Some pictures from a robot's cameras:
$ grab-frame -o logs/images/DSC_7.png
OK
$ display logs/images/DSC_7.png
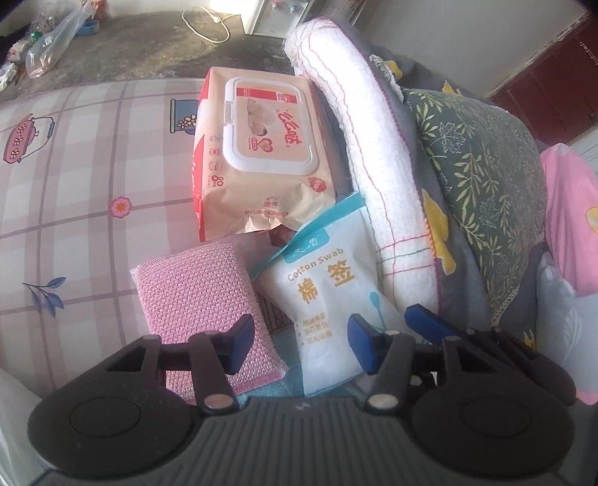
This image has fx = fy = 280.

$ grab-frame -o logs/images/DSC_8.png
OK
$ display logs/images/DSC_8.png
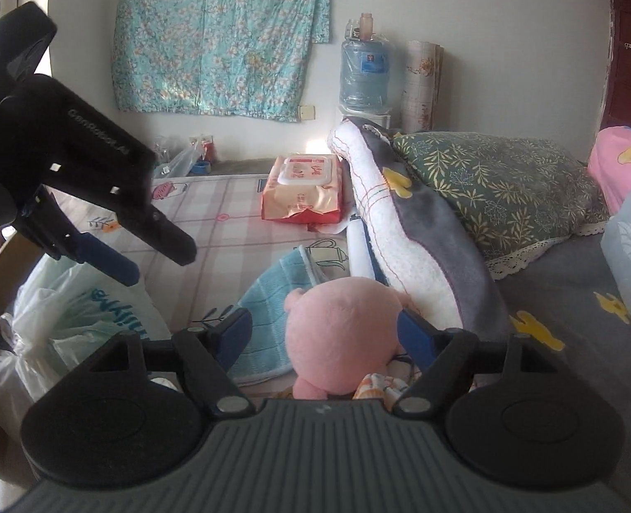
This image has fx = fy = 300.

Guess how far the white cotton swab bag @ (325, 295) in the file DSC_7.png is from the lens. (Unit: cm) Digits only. 18.9
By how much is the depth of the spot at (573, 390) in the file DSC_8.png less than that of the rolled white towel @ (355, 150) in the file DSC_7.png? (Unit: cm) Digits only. 17.3
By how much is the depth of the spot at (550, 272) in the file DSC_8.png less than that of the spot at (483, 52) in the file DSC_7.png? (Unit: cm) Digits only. 105.3
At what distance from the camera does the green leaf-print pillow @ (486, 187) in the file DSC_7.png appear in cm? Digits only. 24.0
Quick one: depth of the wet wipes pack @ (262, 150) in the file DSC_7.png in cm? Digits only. 20.1
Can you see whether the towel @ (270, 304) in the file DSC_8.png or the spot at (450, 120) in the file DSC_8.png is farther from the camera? spot at (450, 120) in the file DSC_8.png
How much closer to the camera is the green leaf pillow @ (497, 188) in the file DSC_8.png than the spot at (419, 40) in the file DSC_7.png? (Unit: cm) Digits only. 96.2
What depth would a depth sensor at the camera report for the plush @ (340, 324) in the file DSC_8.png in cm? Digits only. 22.2
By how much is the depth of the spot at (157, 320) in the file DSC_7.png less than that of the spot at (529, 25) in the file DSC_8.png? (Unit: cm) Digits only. 115.7
